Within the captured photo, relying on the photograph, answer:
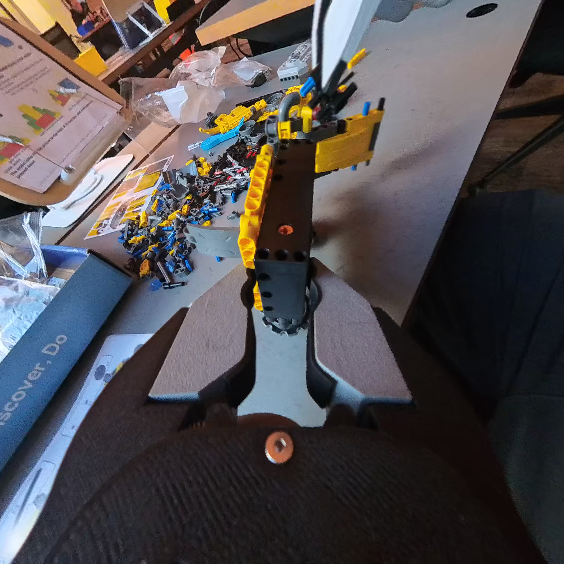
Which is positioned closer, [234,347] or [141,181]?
[234,347]

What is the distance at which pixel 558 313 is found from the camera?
0.21 metres

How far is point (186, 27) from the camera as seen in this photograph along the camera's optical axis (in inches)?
65.49

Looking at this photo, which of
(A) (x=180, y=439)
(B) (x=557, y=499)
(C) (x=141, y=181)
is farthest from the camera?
(C) (x=141, y=181)

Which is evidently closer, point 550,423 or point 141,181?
point 550,423

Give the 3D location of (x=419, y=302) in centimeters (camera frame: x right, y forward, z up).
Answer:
(17.7, 30.4, -2.6)

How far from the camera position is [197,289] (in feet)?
0.83

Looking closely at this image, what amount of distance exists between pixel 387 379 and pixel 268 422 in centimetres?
12.1

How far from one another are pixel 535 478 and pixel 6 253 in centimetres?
57.3

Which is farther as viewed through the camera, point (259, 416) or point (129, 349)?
point (129, 349)

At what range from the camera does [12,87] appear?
15.59 inches

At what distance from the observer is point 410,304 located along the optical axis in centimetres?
16.8

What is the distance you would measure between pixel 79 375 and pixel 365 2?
36.3 centimetres

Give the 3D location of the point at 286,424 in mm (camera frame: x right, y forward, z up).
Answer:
(3, 156, -94)

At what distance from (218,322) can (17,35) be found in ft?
2.42

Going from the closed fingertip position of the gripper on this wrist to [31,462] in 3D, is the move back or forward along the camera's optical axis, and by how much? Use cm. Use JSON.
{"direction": "forward", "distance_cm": 6.0}

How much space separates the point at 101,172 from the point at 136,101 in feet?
0.77

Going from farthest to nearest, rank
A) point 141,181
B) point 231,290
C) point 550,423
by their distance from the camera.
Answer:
point 141,181, point 550,423, point 231,290

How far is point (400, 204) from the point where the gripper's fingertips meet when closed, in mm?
136

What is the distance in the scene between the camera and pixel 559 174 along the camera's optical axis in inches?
33.11

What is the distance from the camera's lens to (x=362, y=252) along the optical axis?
20.4cm

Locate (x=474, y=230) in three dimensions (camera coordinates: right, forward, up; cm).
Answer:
(22.4, 27.5, 5.9)

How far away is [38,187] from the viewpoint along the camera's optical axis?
14.64 inches

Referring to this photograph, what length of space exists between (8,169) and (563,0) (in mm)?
1237

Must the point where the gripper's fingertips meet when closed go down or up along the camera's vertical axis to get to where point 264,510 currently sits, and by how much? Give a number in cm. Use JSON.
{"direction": "down", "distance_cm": 5.5}

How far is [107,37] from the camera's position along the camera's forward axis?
11.790ft

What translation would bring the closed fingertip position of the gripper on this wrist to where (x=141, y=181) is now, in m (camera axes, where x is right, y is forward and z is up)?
(-0.274, 0.310, 0.181)
